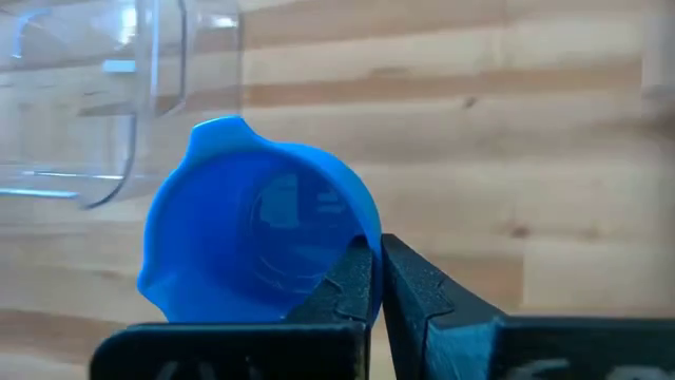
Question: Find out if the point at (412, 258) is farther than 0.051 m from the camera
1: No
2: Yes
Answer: 2: Yes

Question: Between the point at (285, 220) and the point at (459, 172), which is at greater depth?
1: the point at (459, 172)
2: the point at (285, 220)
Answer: 1: the point at (459, 172)

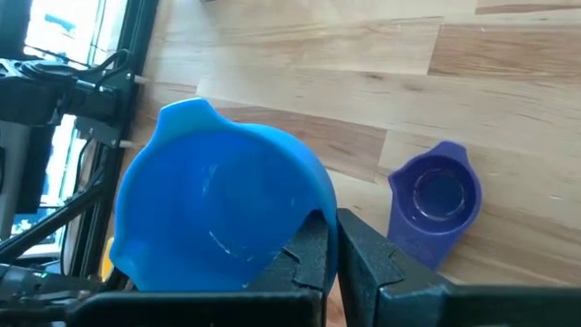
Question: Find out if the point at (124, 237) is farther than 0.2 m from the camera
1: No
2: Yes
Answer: 1: No

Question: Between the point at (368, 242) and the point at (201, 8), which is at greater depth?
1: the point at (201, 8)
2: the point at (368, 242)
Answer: 1: the point at (201, 8)

